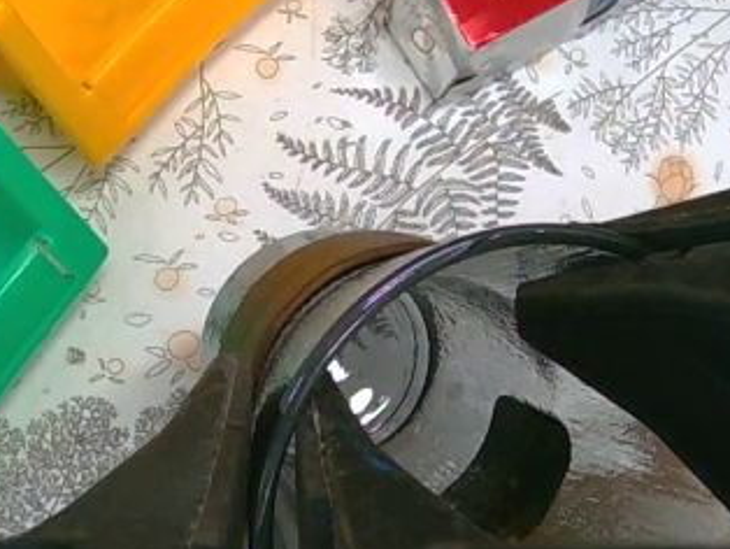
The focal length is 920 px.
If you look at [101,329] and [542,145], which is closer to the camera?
[101,329]

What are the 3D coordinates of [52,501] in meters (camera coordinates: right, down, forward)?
(-0.104, 0.075, 0.295)

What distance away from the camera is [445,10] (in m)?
0.316

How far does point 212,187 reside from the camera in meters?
0.327

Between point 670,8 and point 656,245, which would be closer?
point 656,245

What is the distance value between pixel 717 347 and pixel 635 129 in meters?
0.282

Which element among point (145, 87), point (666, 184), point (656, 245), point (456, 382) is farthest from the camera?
point (666, 184)

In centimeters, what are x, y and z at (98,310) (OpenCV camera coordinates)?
(-9.2, 1.2, 30.8)

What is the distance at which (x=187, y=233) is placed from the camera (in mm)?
322

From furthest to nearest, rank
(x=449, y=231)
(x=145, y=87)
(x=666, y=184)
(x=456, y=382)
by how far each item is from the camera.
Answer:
(x=666, y=184), (x=449, y=231), (x=145, y=87), (x=456, y=382)

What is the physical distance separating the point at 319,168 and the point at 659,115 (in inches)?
5.83

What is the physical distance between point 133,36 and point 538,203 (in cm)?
17.0

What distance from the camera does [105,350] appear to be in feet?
1.009

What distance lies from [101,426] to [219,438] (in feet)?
0.701

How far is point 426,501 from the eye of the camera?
0.089 m

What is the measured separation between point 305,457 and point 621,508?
0.266 ft

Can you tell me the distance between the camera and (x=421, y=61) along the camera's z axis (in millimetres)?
347

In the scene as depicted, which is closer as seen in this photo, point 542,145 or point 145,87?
point 145,87

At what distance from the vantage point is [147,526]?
0.079 meters

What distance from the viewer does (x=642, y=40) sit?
1.280ft

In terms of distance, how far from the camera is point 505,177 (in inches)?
14.26

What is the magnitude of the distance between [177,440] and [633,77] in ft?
1.075

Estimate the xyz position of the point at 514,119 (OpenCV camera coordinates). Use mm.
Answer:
(59, -61, 367)
